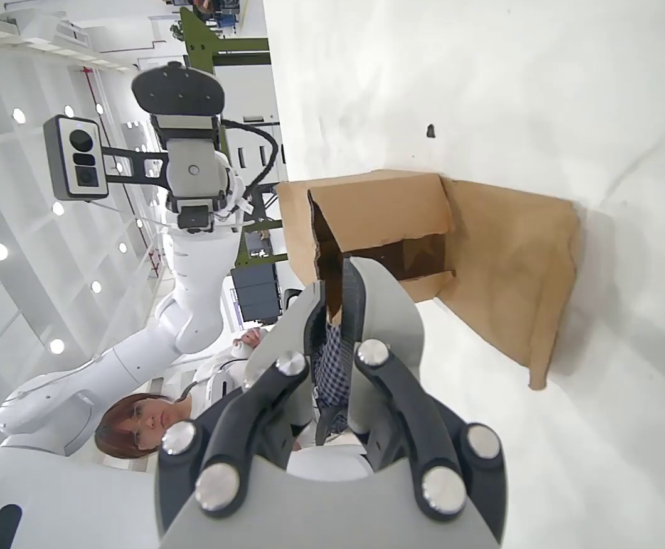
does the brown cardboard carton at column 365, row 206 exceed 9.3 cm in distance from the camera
Yes.
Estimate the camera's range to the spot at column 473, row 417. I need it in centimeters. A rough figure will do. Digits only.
18
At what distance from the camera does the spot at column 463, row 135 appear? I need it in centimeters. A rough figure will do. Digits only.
14
